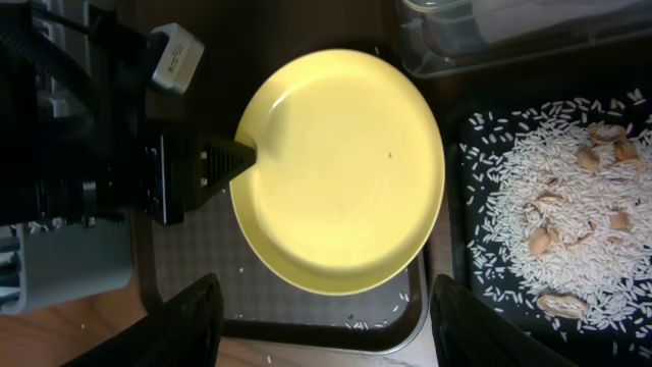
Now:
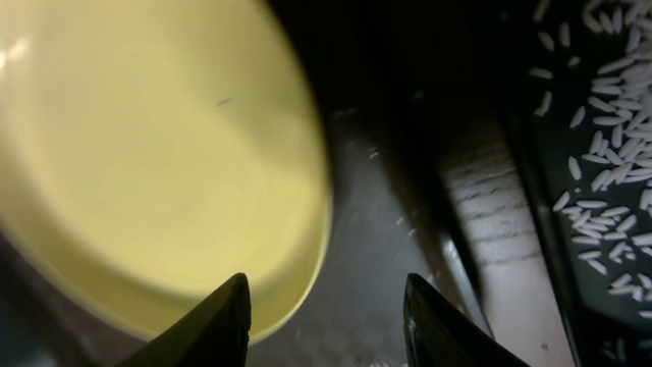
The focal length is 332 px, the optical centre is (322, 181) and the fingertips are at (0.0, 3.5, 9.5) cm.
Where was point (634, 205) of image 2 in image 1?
[496, 252]
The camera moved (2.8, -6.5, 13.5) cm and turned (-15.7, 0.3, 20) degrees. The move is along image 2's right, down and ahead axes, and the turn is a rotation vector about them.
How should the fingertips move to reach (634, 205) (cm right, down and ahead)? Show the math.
Same point in image 1: (496, 252)
Lens distortion: small
Without the rotation = (496, 252) rotated by (15.7, -0.3, -20) degrees = (493, 98)
Parallax in x = 493 - 634 = -141 px
Pixels from centre = 493 - 322 = 171 px
Depth = (focal length · move right - pixels from centre · move ahead) / parallax = (332 · 2.8 - 171 · 13.5) / (-141) = (929.6 - 2308.5) / (-141) = -1378.9 / (-141) = 9.8 cm
Right of the camera = (x - centre x) · depth / focal length = (634 - 322) · 9.8 / 332 = 9.2 cm
Down from the camera = (y - centre y) · depth / focal length = (205 - 181) · 9.8 / 332 = 0.7 cm
Offset = (right, down, depth) - fingertips = (9.2, 0.7, 9.8) - (0.0, 3.5, 9.5) = (9.2, -2.8, 0.3) cm
Between the fingers? no
